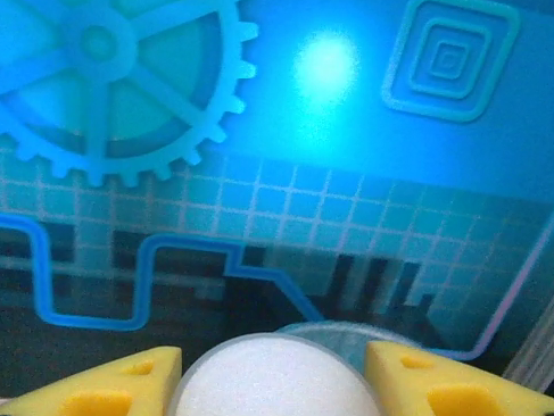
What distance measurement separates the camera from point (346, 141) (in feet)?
1.528

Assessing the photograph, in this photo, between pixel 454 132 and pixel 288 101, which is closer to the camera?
pixel 288 101

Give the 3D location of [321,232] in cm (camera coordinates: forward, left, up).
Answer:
(51.8, -5.1, -2.8)

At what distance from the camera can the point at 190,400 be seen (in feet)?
0.262

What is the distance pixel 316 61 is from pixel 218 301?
30.8 centimetres

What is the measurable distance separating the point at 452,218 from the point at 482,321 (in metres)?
0.181

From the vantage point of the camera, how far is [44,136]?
0.433m

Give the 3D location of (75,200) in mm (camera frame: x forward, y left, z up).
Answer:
(470, 215, 8)

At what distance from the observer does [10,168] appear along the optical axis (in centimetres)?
44.5

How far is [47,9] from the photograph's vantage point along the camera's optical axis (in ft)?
1.245

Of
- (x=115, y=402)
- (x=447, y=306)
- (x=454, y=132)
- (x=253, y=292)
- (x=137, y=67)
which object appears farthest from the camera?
(x=447, y=306)

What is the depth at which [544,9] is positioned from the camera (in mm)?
417

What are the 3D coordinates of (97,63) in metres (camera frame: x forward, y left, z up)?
(0.405, 0.167, 0.134)

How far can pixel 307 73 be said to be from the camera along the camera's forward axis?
42.8cm

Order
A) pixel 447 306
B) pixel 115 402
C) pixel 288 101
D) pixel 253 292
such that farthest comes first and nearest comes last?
pixel 447 306 → pixel 253 292 → pixel 288 101 → pixel 115 402

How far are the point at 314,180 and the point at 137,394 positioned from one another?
16.72 inches

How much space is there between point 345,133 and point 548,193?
25.8 centimetres

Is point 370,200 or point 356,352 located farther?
point 370,200

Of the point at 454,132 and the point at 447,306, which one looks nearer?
the point at 454,132

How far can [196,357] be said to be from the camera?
1.955 ft

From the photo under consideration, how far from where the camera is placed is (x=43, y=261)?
50.2 cm

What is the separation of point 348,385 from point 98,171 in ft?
1.403

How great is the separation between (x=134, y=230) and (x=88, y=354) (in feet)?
0.671
